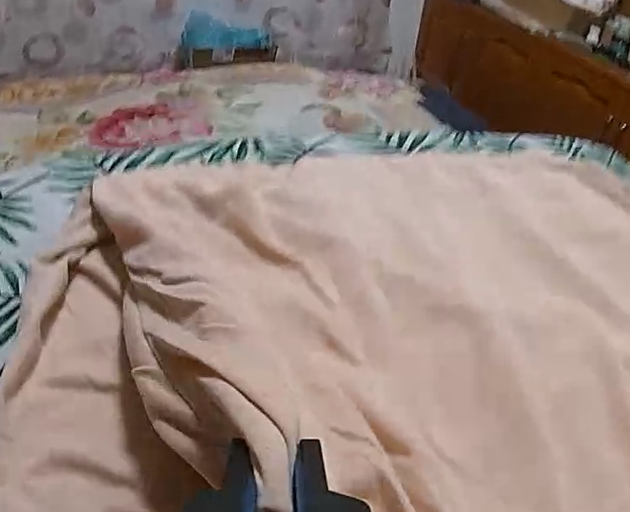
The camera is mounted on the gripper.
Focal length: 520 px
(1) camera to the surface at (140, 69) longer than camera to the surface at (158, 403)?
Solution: yep
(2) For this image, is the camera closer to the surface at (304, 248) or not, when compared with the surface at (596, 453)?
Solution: nope
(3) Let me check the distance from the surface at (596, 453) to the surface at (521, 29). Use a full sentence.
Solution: The distance of the surface at (596, 453) from the surface at (521, 29) is about 185 cm.
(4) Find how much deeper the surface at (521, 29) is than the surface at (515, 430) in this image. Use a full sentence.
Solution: Behind the surface at (515, 430), at a greater camera distance, sits the surface at (521, 29), by 147 cm.
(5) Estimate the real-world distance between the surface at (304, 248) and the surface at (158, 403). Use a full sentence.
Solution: Taking depth into account, the surface at (304, 248) and the surface at (158, 403) are 11 cm apart.
